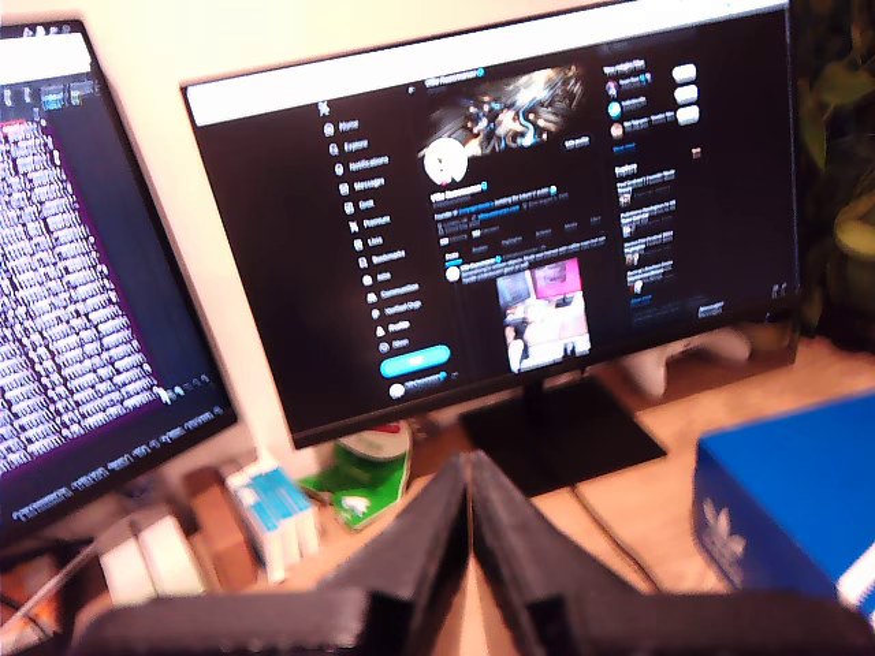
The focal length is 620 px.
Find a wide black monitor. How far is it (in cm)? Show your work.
Position in the image: (505, 205)
Opposite edges: (238, 268), (791, 110)
Size in the image = √((791 − 238)² + (268 − 110)²) = 575 px
True size ≈ 53.2 cm
Depth = focal length × true size ÷ size in the image = 620 × 53.2 ÷ 575 = 57.4 cm
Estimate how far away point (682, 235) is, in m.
0.603
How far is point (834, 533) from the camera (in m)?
0.381
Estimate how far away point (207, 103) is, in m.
0.491
